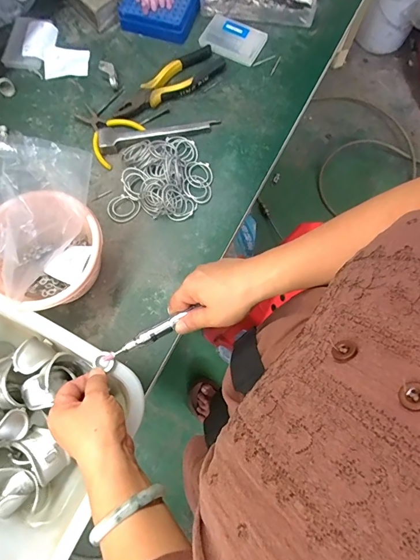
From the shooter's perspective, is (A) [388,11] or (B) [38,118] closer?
(B) [38,118]

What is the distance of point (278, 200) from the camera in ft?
4.388

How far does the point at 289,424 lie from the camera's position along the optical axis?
179 millimetres

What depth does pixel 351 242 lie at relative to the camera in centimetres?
31.4

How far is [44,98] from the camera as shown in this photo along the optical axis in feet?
1.937

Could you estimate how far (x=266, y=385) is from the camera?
0.701 feet

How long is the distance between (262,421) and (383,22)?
1.712 m

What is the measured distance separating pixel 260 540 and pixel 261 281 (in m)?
0.212

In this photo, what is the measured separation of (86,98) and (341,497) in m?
0.637

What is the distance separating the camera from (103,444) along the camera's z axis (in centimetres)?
31.5

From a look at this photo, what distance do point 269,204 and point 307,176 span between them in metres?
0.198

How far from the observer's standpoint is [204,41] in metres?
0.600

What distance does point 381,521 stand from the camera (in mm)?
135

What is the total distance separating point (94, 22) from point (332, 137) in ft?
3.459

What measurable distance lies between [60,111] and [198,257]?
1.096ft

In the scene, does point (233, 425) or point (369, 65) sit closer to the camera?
point (233, 425)

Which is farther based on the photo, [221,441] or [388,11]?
[388,11]

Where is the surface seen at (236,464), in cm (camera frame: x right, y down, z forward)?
(1.4, 9.5, 18.7)

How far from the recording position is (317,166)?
4.581 ft

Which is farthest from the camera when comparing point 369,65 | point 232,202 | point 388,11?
point 369,65

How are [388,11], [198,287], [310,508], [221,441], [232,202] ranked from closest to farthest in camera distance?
[310,508], [221,441], [198,287], [232,202], [388,11]

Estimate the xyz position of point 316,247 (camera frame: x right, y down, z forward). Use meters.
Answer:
(0.095, -0.029, 0.323)

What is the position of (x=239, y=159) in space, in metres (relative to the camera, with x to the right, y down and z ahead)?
(0.046, -0.186, 0.557)
